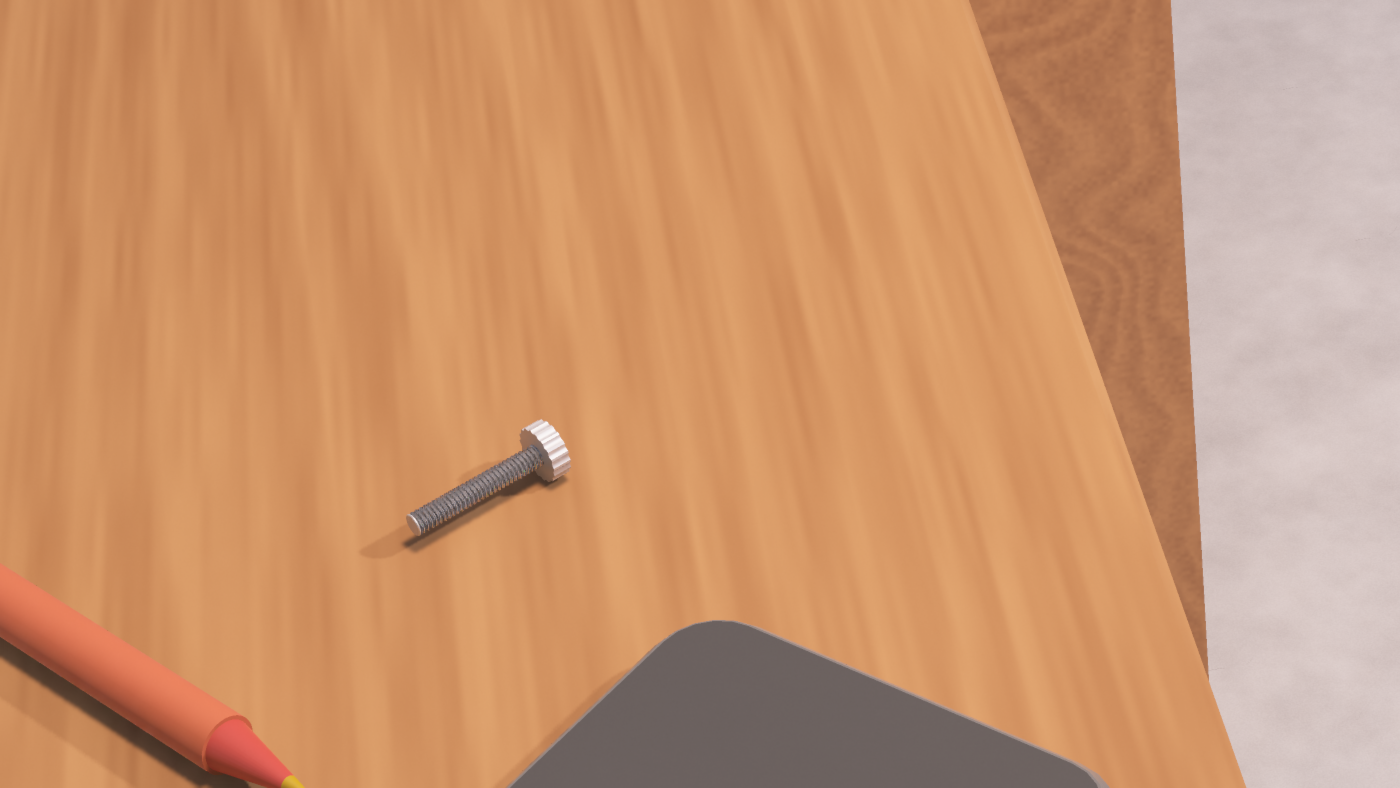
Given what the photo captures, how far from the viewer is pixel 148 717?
503 mm

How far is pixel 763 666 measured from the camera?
0.49 metres

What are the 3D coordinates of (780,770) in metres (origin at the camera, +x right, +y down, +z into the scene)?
(0.011, 0.052, 0.474)

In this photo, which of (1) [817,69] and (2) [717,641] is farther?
(1) [817,69]

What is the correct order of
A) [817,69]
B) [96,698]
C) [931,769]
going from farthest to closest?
[817,69]
[96,698]
[931,769]

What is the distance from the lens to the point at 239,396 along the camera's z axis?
1.884 feet

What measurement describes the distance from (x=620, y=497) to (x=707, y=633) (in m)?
0.05

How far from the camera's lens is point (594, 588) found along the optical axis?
0.52 meters

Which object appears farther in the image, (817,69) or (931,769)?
(817,69)

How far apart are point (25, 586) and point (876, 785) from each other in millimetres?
143

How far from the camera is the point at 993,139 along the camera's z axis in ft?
1.98

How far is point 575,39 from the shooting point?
65.0 cm

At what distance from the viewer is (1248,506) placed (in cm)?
163.9

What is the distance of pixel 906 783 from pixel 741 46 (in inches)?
8.24

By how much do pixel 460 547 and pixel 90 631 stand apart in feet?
0.19

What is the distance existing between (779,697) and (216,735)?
0.08m

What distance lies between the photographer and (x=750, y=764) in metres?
0.48

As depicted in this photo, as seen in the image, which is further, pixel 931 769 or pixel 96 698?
pixel 96 698

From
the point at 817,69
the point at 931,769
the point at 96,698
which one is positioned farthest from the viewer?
the point at 817,69

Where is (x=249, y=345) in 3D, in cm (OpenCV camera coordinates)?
(-7.7, -0.8, 58.5)

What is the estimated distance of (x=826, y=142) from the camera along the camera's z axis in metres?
0.61

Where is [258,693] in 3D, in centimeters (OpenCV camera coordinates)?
(-6.6, 4.5, 51.4)
